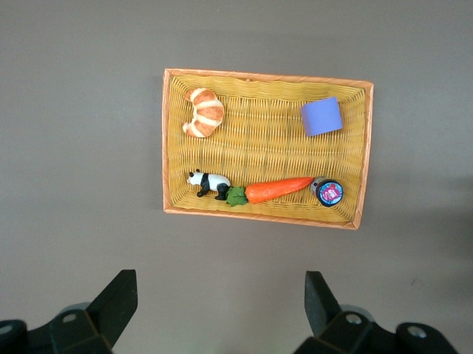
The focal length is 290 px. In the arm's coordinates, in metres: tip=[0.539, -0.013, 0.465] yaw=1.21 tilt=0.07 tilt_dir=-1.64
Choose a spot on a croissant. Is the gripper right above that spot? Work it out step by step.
Croissant: at (209, 112)
Spot straight below the gripper: (248, 186)
Gap right in the image ≈ -0.073 m
Gap up in the image ≈ 0.152 m
Image right, in the arm's axes = (cos(yaw), sin(yaw)) = (cos(1.21), sin(1.21)) = (0.353, 0.936)
Image up, in the arm's axes = (-sin(yaw), cos(yaw)) = (-0.936, 0.353)
Move = gap right × image right + gap up × image up = -0.073 × (0.353, 0.936) + 0.152 × (-0.936, 0.353) = (-0.168, -0.015) m
Target = tip + move = (0.539, -0.013) + (-0.168, -0.015) = (0.371, -0.028) m
Length of the move = √((-0.168)² + (-0.015)²) = 0.169 m
Lined up (within 0.02 m)? 0.169 ≥ 0.02, so no
